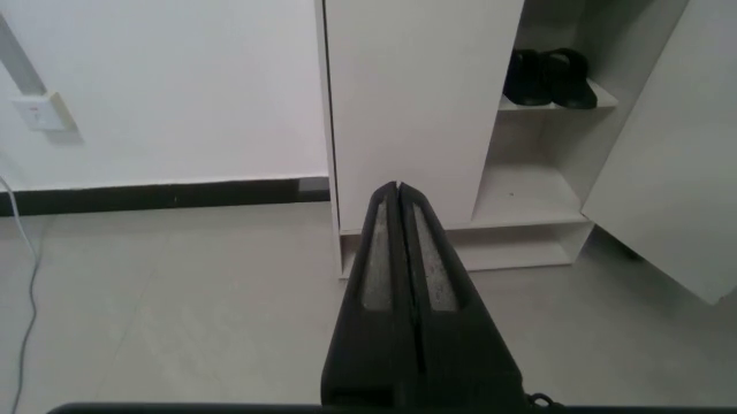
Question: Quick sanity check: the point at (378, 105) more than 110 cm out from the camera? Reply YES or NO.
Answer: NO

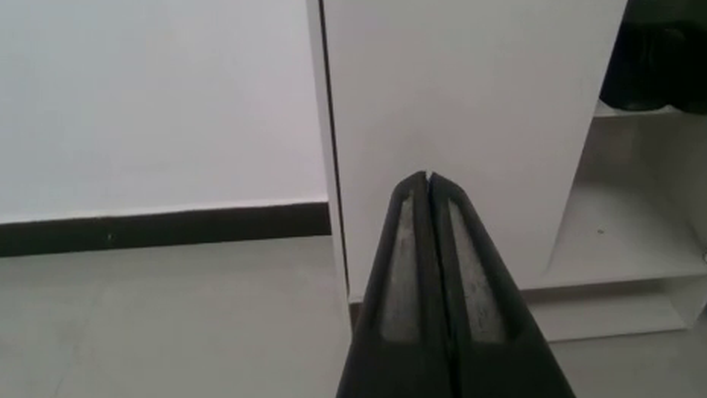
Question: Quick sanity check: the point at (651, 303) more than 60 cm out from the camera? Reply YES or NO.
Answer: YES

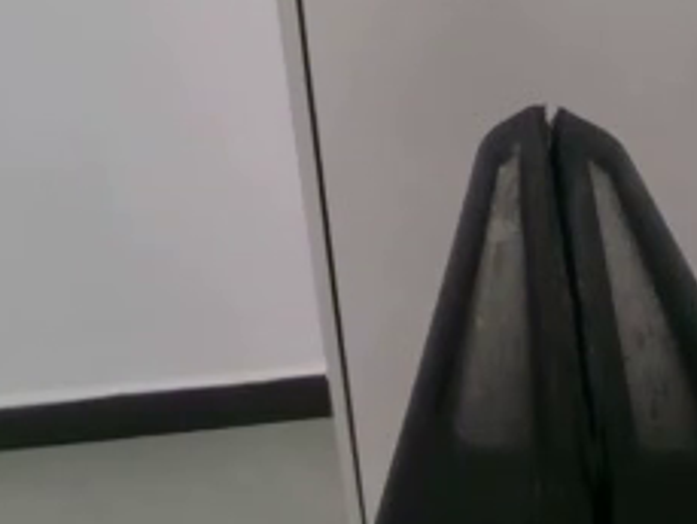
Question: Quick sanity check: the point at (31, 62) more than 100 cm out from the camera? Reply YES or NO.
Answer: NO

